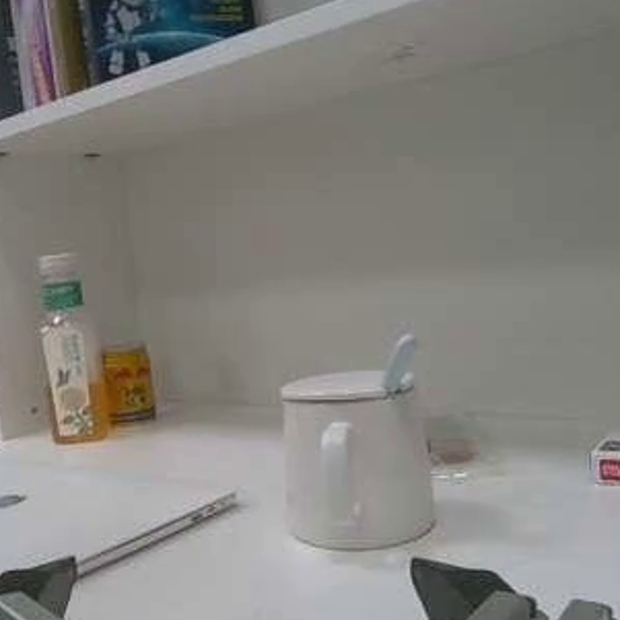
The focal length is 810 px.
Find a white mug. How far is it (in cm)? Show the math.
Position in the image: (355, 448)
Endpoints: (355, 371), (361, 548)
Span in pixels = √((361 - 355)² + (548 - 371)²) = 177 px
Actual span ≈ 10.5 cm
Depth = focal length · actual span / span in pixels = 810 · 10.5 / 177 = 48.1 cm
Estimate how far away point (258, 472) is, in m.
0.663
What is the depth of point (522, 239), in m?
0.711
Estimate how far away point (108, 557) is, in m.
0.488
